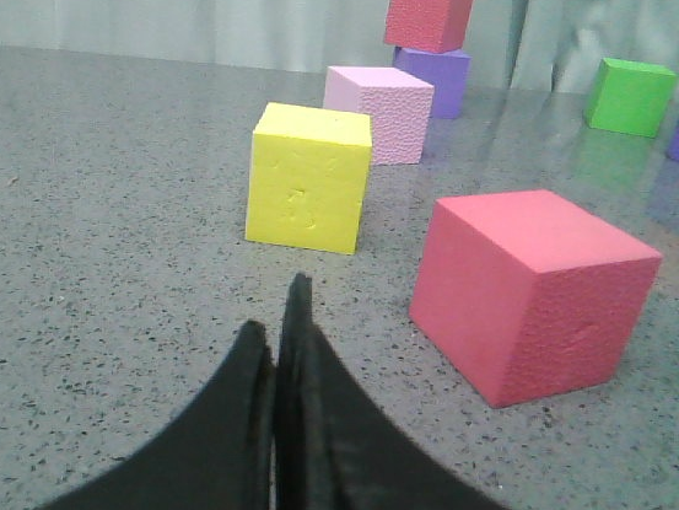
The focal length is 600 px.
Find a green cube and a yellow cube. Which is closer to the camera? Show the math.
Green cube: at (629, 96), depth ~ 59.4 cm
Yellow cube: at (307, 177), depth ~ 30.7 cm
Depths: 30.7 < 59.4
Answer: yellow cube
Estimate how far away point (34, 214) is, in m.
0.332
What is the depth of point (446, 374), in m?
0.241
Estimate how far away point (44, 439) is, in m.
0.194
